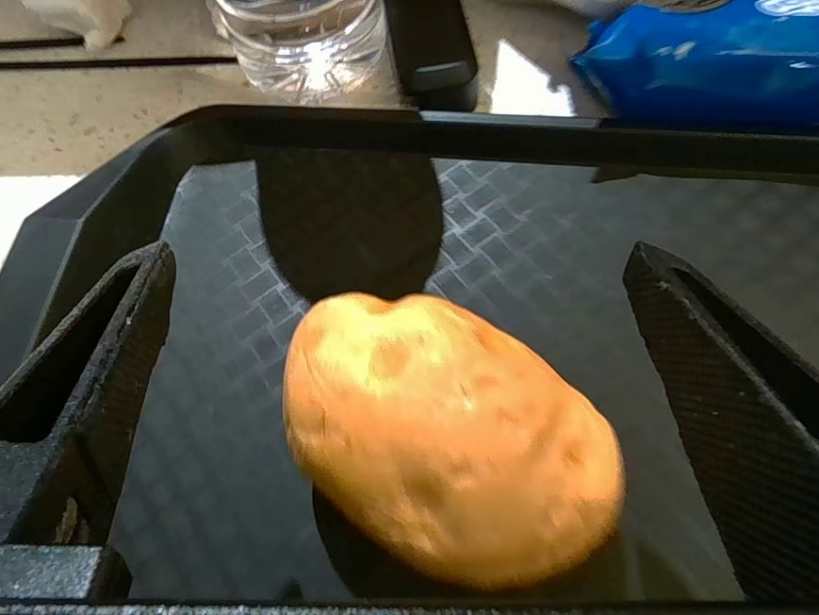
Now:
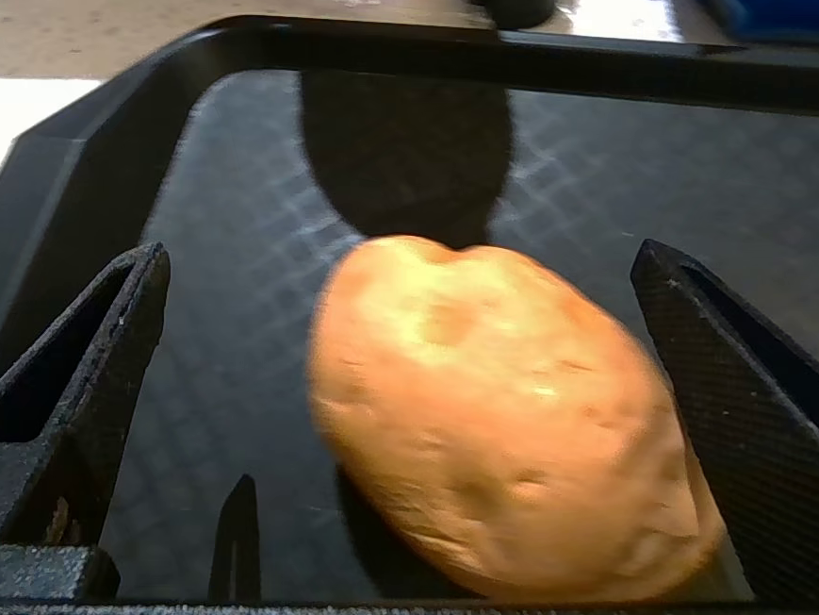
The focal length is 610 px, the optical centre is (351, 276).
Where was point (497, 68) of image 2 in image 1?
[434, 141]
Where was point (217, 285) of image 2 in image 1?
[203, 338]
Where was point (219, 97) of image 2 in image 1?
[198, 174]
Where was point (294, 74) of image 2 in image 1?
[263, 153]
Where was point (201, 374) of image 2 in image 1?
[193, 417]
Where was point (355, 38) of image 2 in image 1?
[313, 123]
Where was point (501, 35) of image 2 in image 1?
[435, 117]
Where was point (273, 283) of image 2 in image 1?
[254, 334]
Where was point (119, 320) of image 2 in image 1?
on the gripper
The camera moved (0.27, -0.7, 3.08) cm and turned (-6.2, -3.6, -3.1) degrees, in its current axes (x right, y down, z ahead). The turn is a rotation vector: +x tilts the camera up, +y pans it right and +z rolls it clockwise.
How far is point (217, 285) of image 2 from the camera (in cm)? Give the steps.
Match in image 1: (203, 338)
Lens distortion: small
Corrected for the turn = (203, 338) rotated by (6.2, 3.6, 3.1) degrees = (242, 264)
Parallax in x = 242 - 217 = 25 px
Pixels from centre = 242 - 351 = -109 px
Depth = (focal length * move right - pixels from centre * move ahead) / parallax = (610 * 0.27 - (-109) * 3.08) / 25 = (164.7 - (-335.72)) / 25 = 500.42 / 25 = 20.0 cm
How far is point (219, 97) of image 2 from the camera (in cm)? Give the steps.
Match in image 1: (198, 174)
Lens distortion: small
Corrected for the turn = (198, 174) rotated by (6.2, 3.6, 3.1) degrees = (242, 99)
Parallax in x = 242 - 219 = 23 px
Pixels from centre = 242 - 351 = -109 px
Depth = (focal length * move right - pixels from centre * move ahead) / parallax = (610 * 0.27 - (-109) * 3.08) / 23 = (164.7 - (-335.72)) / 23 = 500.42 / 23 = 21.8 cm
